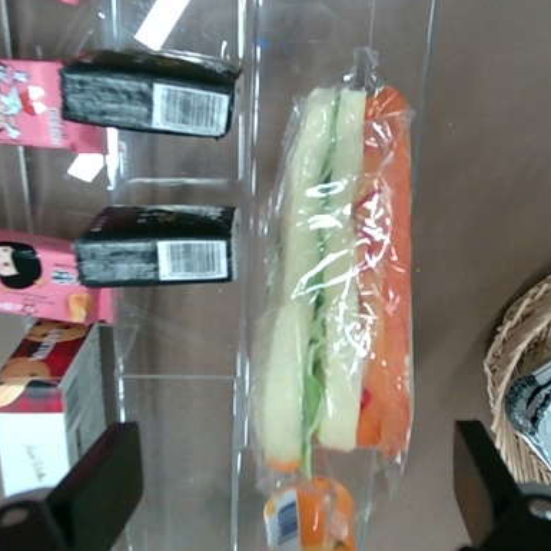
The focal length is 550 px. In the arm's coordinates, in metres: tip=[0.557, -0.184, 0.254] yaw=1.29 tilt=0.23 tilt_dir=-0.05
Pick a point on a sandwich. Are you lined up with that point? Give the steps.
Sandwich: pixel (338, 282)
Where the gripper would land: (302, 380)
Offset right in the picture ≈ 0.013 m
Offset up in the picture ≈ 0.021 m
Picture right, in the arm's axes = (cos(yaw), sin(yaw)) = (cos(1.29), sin(1.29)) = (0.277, 0.961)
Picture up, in the arm's axes = (-sin(yaw), cos(yaw)) = (-0.961, 0.277)
Move = offset right × picture right + offset up × picture up = 0.013 × (0.277, 0.961) + 0.021 × (-0.961, 0.277) = (-0.017, 0.018) m
New position = tip + move = (0.557, -0.184) + (-0.017, 0.018) = (0.540, -0.166) m
Distance to move = √((-0.017)² + 0.018²) = 0.025 m
Lined up (within 0.02 m)? 0.025 ≥ 0.02, so no
